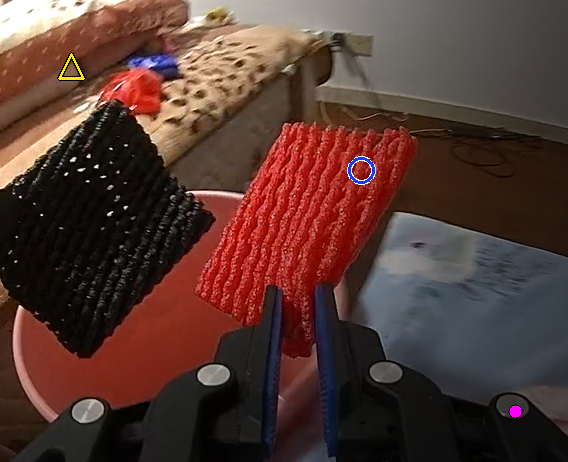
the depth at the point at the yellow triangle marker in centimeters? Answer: Approximately 57.2 cm
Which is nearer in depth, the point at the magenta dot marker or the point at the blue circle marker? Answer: The point at the magenta dot marker
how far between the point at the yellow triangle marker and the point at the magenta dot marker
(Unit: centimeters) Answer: Approximately 71.3 cm
